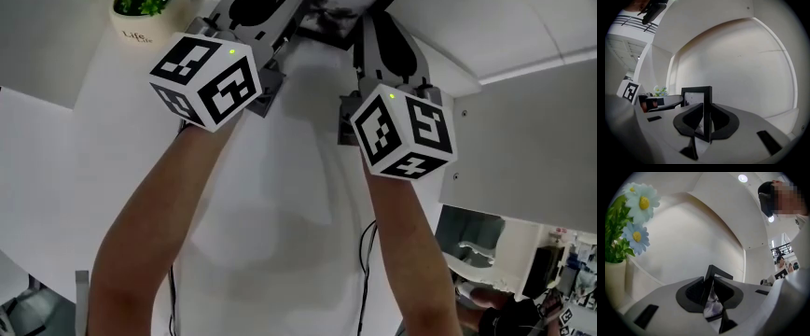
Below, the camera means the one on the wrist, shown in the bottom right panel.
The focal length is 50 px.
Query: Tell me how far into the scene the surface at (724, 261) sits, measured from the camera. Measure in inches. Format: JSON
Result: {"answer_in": 10.1}
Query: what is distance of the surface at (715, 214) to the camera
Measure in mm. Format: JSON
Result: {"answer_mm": 370}
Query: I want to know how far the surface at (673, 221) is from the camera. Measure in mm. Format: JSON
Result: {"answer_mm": 165}
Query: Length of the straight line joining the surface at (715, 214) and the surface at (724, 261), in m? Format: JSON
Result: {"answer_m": 0.428}
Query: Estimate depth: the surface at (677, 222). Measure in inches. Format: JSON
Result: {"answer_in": 6.8}
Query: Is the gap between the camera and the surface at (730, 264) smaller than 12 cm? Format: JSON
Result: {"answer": false}
